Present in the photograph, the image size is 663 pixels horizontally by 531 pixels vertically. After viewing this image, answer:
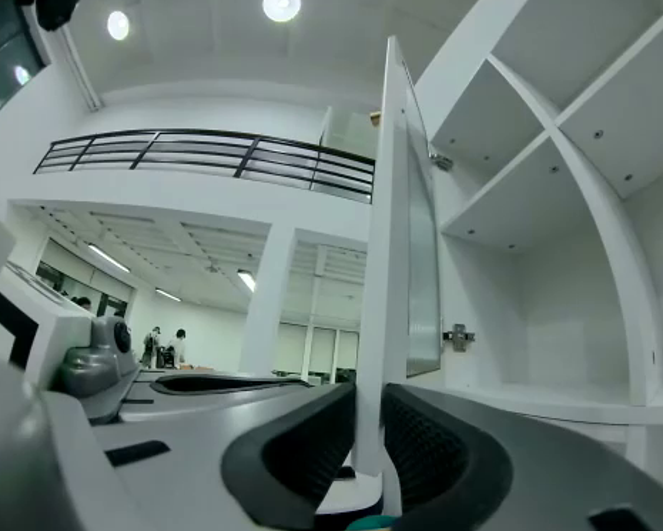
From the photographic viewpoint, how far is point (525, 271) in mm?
380

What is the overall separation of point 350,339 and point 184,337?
4452 mm

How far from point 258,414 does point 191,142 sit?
3628 mm

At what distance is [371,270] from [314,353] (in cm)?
630.5

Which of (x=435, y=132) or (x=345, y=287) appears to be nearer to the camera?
(x=435, y=132)

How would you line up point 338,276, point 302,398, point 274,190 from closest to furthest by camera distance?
point 302,398 → point 274,190 → point 338,276

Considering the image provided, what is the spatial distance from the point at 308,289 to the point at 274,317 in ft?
6.38

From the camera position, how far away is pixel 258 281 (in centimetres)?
175.5

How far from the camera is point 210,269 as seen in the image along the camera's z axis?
3792 mm

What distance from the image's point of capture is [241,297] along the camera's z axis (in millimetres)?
4766

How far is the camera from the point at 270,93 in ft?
10.35

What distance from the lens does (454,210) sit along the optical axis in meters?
0.44

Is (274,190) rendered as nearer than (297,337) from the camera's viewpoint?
Yes

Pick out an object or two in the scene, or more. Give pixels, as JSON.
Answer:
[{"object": "cabinet door", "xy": [389, 209]}]

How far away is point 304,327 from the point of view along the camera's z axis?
5946 mm

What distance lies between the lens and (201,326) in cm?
495.4

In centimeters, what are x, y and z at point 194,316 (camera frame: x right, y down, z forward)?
(-343.1, 118.5, 499.8)

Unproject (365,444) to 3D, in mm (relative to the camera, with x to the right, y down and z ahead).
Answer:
(15, 96, 93)
